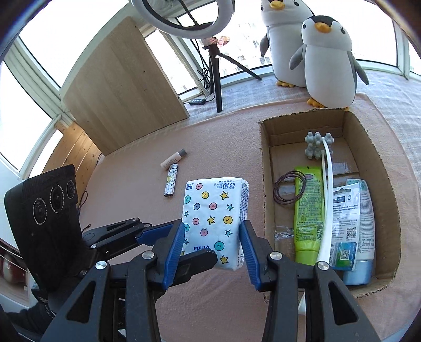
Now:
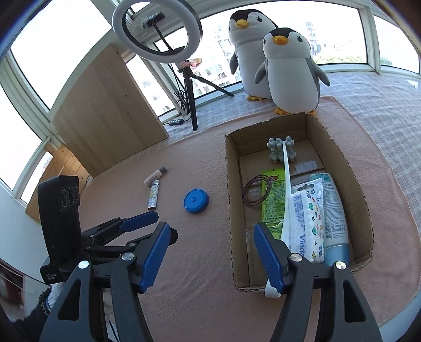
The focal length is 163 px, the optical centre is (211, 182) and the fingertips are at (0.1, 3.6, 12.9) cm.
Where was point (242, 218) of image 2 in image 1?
[272, 217]
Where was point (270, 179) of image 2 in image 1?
[305, 177]
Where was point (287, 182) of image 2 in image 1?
[330, 184]
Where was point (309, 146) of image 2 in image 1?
[344, 146]
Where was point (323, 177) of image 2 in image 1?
[360, 184]
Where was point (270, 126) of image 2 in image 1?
[308, 118]
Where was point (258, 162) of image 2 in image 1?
[291, 156]
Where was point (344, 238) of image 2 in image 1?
[371, 254]
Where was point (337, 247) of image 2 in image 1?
[364, 262]
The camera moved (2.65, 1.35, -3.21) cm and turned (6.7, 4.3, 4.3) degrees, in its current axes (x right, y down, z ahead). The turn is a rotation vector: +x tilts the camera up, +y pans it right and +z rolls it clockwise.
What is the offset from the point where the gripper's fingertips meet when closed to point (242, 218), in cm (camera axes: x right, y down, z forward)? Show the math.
Match in image 1: (272, 217)
Lens distortion: too large to triangulate
Depth by eye ≈ 24.1 cm
Right of the camera = (x - centre x) · depth / focal length = (242 - 211) · 24.1 / 163 = 4.6 cm
Down from the camera = (y - centre y) · depth / focal length = (218 - 182) · 24.1 / 163 = 5.3 cm
From the fingertips = (right, down, depth) - fingertips = (4.6, 5.3, 24.1) - (0.1, 3.6, 12.9) = (4.5, 1.7, 11.2) cm
If I closed now, would that point be between the fingertips? no
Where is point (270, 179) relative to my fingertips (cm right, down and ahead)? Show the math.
Match in image 1: (305, 177)
Lens distortion: too large to triangulate
Depth by eye ≈ 25.0 cm
Right of the camera ≈ 9.5 cm
Down from the camera ≈ -0.6 cm
From the fingertips = (right, down, depth) - fingertips = (9.5, -0.6, 25.0) - (0.1, 3.6, 12.9) = (9.4, -4.2, 12.1) cm
If I closed now, would that point be between the fingertips? no
